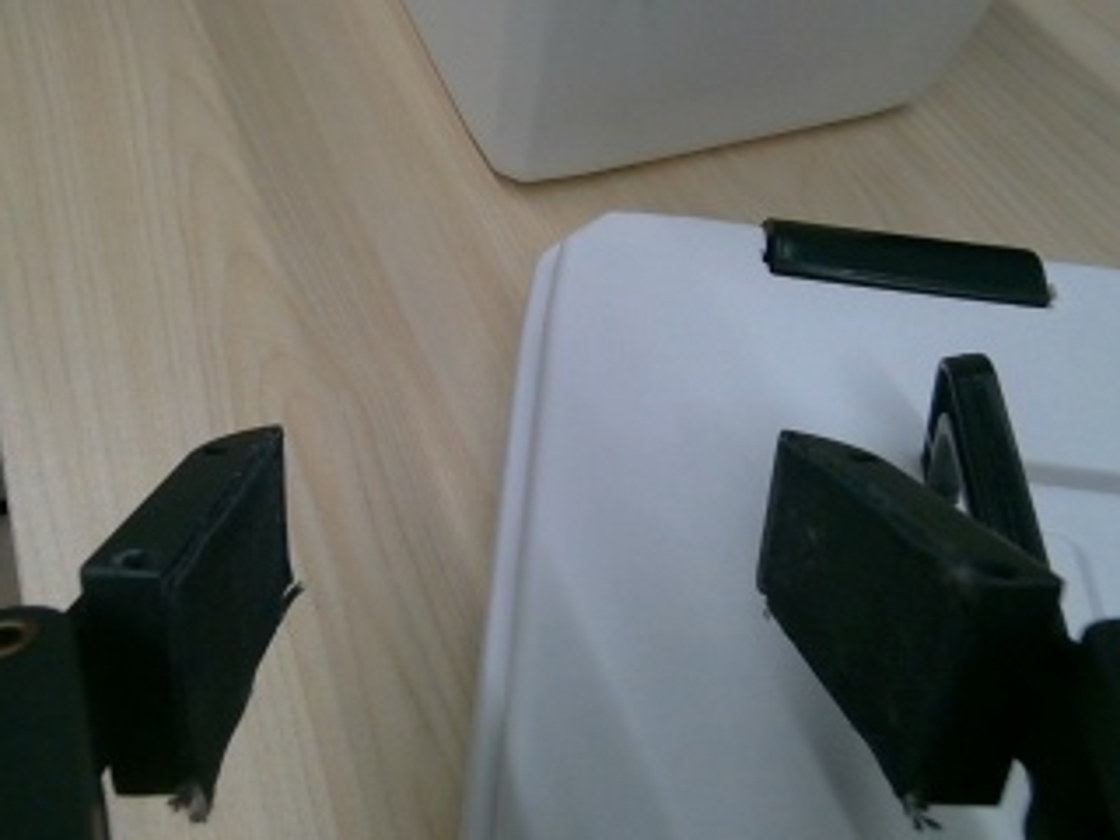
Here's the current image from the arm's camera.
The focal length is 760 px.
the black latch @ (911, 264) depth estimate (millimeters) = 182
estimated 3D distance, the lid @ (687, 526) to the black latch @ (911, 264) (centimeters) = 9.2
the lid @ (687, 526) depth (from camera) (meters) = 0.152
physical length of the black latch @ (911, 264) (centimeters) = 6.7
